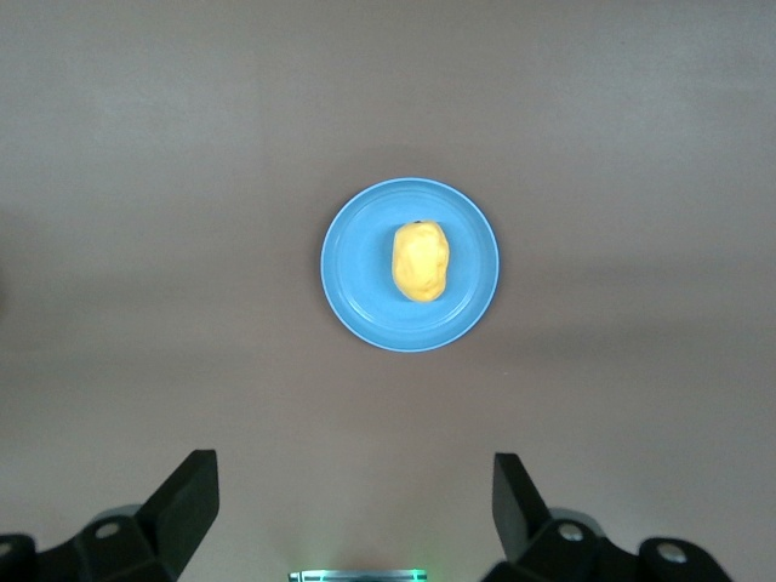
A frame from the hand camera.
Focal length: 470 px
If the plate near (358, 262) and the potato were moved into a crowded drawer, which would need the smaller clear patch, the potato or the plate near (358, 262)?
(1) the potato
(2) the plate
1
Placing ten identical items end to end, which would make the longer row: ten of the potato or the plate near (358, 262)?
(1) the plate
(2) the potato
1
